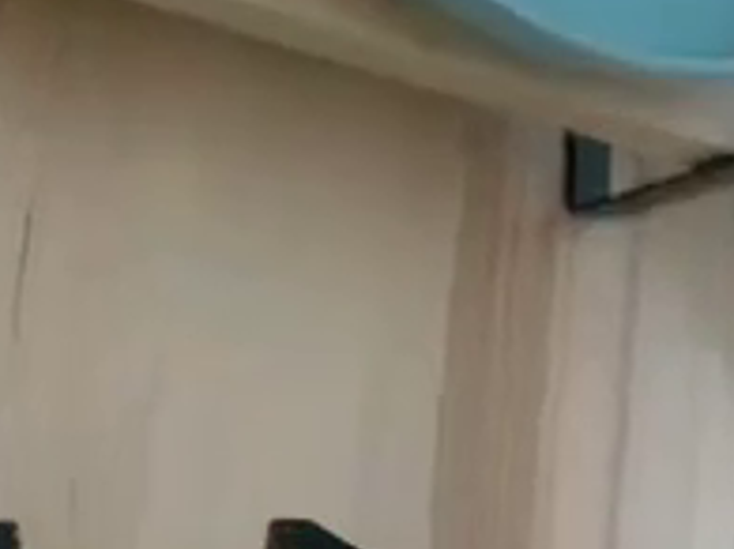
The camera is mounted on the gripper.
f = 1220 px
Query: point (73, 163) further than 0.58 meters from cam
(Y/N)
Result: N
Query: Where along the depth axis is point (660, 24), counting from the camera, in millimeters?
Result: Somewhere near 248 millimeters.
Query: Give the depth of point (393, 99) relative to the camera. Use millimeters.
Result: Estimated at 280 millimeters.
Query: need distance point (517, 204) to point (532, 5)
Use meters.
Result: Straight line: 0.069 meters.
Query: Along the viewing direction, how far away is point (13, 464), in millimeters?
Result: It's about 213 millimeters away.
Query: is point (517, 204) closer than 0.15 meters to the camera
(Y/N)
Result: N
